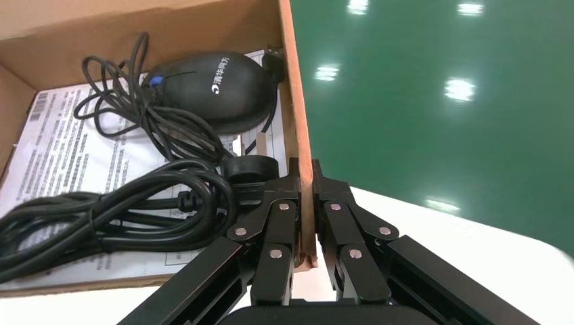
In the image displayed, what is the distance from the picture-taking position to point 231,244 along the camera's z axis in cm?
9.5

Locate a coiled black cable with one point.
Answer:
(107,210)

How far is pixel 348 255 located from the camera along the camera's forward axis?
87 mm

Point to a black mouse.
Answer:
(216,89)

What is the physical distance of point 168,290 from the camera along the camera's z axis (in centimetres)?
7.7

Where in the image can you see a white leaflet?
(61, 149)
